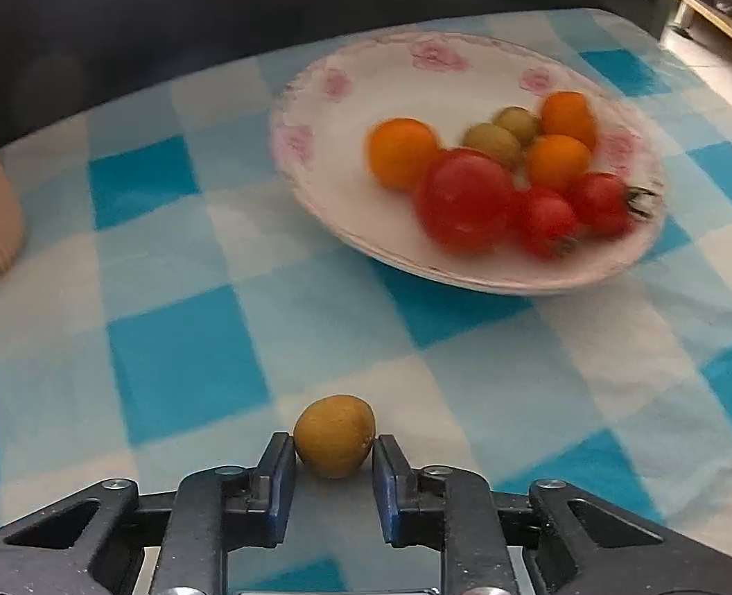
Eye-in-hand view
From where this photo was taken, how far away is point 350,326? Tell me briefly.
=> Somewhere near 20.0 centimeters.
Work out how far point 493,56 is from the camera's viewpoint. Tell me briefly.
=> Roughly 27.3 centimeters from the viewpoint.
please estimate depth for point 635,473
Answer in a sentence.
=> I'd say 16.8 centimeters.
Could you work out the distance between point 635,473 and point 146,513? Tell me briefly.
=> Straight line: 16.7 centimeters.
